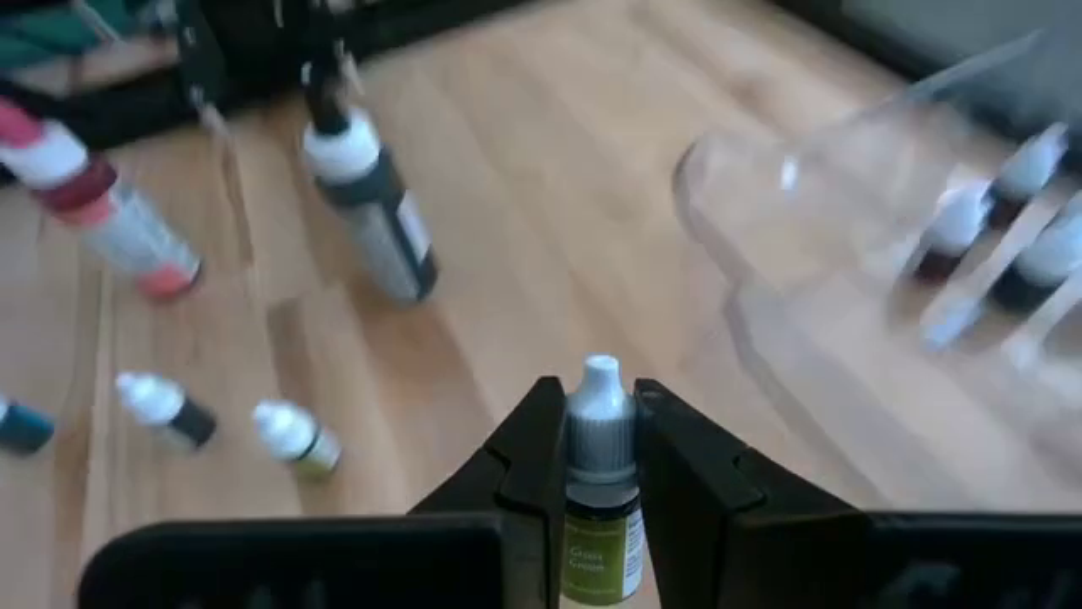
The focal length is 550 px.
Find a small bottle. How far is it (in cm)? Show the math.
Location: (156, 400)
Opposite edges: (117, 379), (212, 434)
Apparent size = √((212 − 117)² + (434 − 379)²) = 110 px
True size ≈ 4.7 cm
Distance = focal length × true size / apparent size = 550 × 4.7 / 110 = 23.5 cm
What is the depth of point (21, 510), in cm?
23.9
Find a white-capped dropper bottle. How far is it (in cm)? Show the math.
Location: (1027, 170)
Opposite edges: (1010, 159), (1042, 187)
Apparent size = √((1042 − 1010)² + (187 − 159)²) = 43 px
True size ≈ 1.8 cm
Distance = focal length × true size / apparent size = 550 × 1.8 / 43 = 23.0 cm
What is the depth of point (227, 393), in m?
0.26
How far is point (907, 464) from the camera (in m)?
0.21
